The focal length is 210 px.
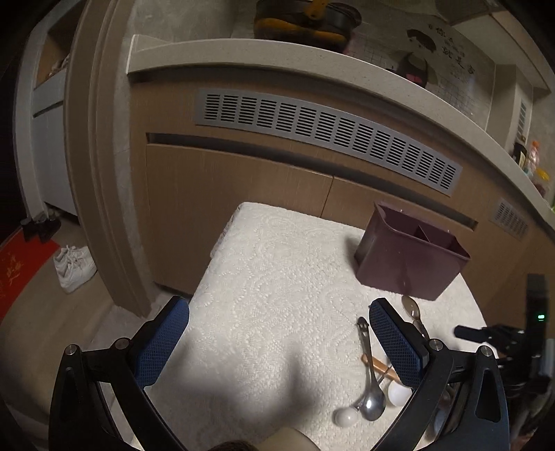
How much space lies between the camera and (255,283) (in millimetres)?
268

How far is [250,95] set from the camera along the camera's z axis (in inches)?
13.20

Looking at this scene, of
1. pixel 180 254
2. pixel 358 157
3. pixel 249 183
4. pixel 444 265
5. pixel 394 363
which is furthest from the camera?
pixel 180 254

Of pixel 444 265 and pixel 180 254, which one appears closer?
pixel 444 265

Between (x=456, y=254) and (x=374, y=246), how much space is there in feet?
0.465

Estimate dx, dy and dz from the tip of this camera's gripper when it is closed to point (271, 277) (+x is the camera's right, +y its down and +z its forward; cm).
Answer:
(-0.9, 2.2, 15.3)

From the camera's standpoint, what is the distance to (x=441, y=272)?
26.2 centimetres

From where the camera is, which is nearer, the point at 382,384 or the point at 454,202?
the point at 382,384

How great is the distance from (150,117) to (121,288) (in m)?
0.523

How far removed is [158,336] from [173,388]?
0.410 feet

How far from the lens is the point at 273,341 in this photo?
20.7 cm

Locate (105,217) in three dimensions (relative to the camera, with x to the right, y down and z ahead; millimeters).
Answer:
(-423, -41, 395)

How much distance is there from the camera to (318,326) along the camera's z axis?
0.233 meters

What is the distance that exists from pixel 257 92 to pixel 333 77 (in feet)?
0.465

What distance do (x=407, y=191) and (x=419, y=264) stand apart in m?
0.208

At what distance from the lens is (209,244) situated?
1.790 ft

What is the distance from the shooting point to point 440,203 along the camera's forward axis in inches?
15.35

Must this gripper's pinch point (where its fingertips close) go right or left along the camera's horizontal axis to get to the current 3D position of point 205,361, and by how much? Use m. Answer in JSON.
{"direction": "left", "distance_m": 0.070}

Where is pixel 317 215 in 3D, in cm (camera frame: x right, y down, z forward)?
(8.7, -4.1, 45.8)

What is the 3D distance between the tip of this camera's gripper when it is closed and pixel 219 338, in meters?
0.115

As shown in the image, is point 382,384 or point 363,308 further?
point 363,308

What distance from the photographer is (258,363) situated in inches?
7.20

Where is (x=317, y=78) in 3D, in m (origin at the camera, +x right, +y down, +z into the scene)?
(0.071, -0.276, 0.300)

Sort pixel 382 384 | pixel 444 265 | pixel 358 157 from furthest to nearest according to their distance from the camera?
pixel 358 157 > pixel 444 265 > pixel 382 384

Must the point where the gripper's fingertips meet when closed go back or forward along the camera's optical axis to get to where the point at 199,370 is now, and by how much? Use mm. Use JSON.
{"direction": "forward", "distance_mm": 32}

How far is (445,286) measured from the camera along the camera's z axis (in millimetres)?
276

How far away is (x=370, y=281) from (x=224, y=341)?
0.736ft
